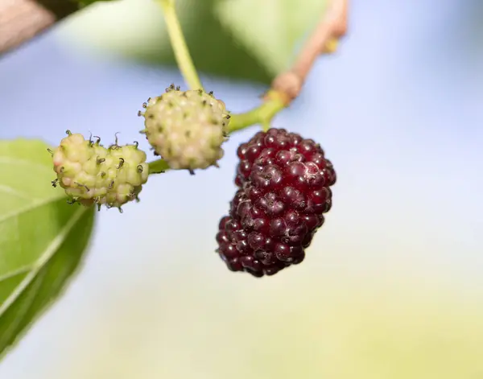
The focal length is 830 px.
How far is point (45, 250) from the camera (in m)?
0.15
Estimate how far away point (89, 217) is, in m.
0.16
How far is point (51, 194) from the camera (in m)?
0.15
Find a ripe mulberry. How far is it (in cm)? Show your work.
Location: (274, 203)
Endpoints: (249, 272), (300, 137)
Span in pixels = sqrt((300 - 249)^2 + (272 - 137)^2) = 144 px
Actual span: about 2.3 cm
Depth = focal length * actual span / span in pixels = 830 * 2.3 / 144 = 13.3 cm
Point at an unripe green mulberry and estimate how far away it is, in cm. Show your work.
Location: (99, 171)
Endpoints: (53, 162), (146, 180)
Span in pixels = sqrt((146 - 53)^2 + (180 - 162)^2) = 95 px
Actual span: about 1.4 cm
Depth = focal length * actual span / span in pixels = 830 * 1.4 / 95 = 12.2 cm
